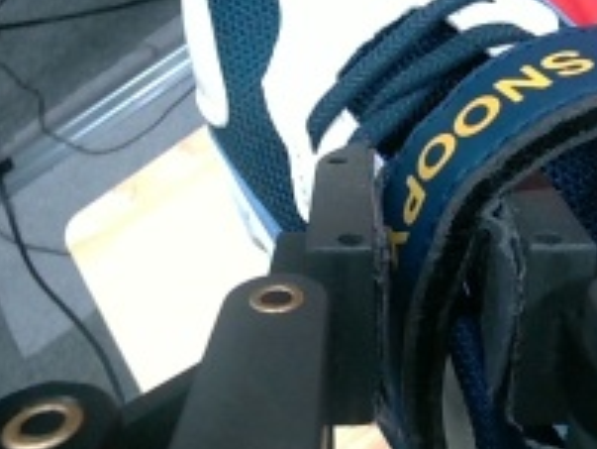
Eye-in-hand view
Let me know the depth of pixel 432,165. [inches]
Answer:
3.7
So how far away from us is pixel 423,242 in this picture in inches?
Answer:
3.6
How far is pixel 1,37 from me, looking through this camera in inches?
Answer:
65.8
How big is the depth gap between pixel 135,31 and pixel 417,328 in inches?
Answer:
58.0
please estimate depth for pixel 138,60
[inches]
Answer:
60.6
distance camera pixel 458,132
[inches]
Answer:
3.7
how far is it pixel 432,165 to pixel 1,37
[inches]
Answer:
70.9
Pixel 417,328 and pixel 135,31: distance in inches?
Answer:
62.9
